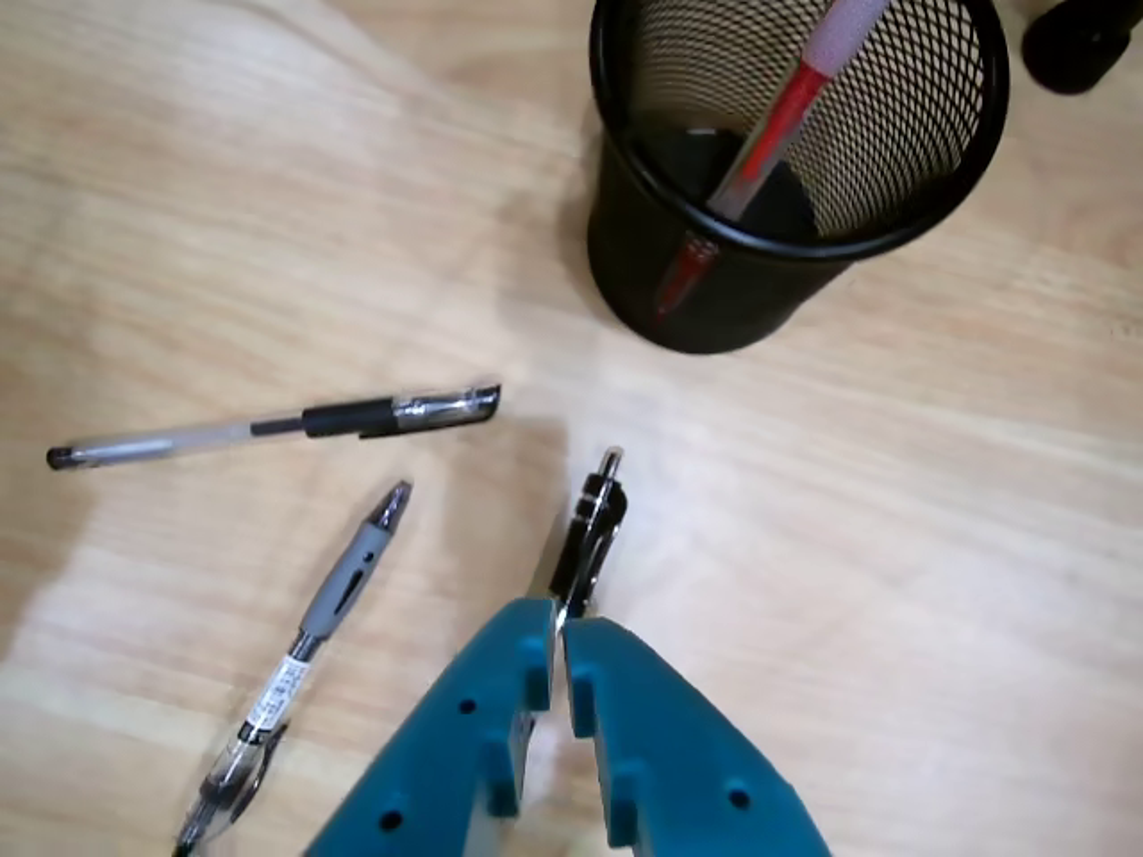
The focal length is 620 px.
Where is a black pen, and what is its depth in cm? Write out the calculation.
Location: (395, 415)
Edge pixels: (49, 462), (498, 401)
Span in the image = sqrt((498 - 49)^2 + (462 - 401)^2) = 453 px
True span ≈ 17.3 cm
Distance = focal length * true span / span in the image = 620 * 17.3 / 453 = 23.7 cm
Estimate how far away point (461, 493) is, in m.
0.238
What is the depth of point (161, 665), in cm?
23.5
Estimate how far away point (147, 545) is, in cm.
23.8
